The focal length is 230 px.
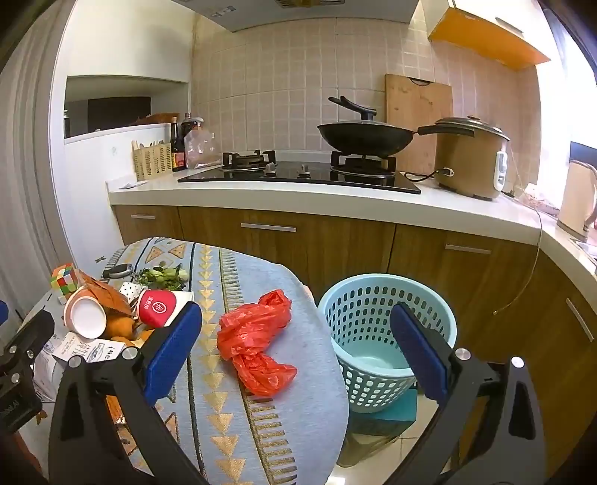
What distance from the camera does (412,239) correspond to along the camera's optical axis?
0.48 meters

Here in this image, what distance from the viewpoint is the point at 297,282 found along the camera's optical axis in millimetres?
386

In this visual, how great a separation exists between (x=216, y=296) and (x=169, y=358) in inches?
11.41

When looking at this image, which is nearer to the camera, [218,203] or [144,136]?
[218,203]

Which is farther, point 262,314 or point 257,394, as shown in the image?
point 262,314

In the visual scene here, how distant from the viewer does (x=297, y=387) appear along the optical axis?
0.22m

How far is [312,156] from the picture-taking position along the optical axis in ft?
3.32

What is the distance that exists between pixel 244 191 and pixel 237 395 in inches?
17.10

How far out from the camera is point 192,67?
0.92 metres

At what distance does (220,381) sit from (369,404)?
1.038 ft

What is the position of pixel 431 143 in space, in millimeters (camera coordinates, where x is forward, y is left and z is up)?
(784, -560, 418)

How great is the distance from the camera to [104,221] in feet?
2.17

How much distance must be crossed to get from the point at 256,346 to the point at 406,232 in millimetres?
411

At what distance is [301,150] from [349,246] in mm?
658

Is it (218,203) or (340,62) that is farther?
(340,62)

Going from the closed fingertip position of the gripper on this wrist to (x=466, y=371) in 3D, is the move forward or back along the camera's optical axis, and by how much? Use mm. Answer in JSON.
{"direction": "back", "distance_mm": 77}

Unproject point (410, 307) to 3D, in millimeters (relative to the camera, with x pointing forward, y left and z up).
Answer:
(471, -260, -148)

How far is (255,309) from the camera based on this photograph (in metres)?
0.24

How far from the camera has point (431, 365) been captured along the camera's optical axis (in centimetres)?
6.6

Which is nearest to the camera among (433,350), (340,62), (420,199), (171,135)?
(433,350)

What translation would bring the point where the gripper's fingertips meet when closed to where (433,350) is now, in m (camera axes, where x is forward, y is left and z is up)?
(-0.061, -0.050, -0.004)

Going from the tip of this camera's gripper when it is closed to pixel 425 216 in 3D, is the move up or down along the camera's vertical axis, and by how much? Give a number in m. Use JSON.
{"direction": "up", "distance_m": 0.093}

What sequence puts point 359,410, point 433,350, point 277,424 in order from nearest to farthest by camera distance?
point 433,350 < point 277,424 < point 359,410

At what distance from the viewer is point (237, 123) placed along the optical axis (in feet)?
3.36

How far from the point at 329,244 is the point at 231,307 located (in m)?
0.29

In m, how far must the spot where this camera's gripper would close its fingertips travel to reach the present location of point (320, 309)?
0.29

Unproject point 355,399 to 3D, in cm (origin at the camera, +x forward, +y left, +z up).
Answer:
(35.2, -10.7, -29.4)
